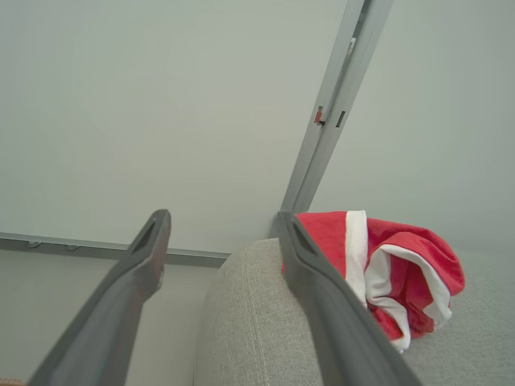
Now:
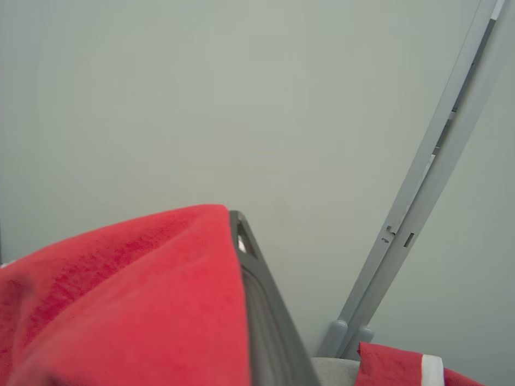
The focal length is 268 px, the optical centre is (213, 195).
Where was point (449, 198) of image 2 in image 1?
[378, 67]
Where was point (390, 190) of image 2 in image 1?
[320, 65]
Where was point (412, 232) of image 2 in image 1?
[343, 111]
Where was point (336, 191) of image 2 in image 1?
[265, 73]
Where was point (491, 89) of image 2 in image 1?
out of view
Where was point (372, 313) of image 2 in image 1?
[310, 197]
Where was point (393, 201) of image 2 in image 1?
[324, 77]
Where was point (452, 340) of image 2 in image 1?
[383, 210]
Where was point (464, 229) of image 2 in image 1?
[392, 100]
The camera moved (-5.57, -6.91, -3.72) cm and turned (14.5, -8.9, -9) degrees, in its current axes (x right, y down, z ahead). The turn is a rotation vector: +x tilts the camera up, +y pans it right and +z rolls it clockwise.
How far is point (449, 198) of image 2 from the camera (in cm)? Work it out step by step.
Match in image 1: (378, 67)
Lens distortion: too large to triangulate
Estimated depth ≈ 53.9 cm
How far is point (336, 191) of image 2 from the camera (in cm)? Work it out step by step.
Match in image 1: (265, 73)
Lens distortion: small
Without the rotation = (265, 73) rotated by (-14.5, 8.9, 9) degrees = (317, 156)
Parallax in y = 156 - 191 = -35 px
Pixels from centre = 156 - 195 = -39 px
Depth = (focal length × move down - pixels from centre × move ahead) / parallax = (268 × (-6.91) - (-39) × (-3.72)) / (-35) = (-1851.88 - 145.08) / (-35) = -1996.96 / (-35) = 57.1 cm
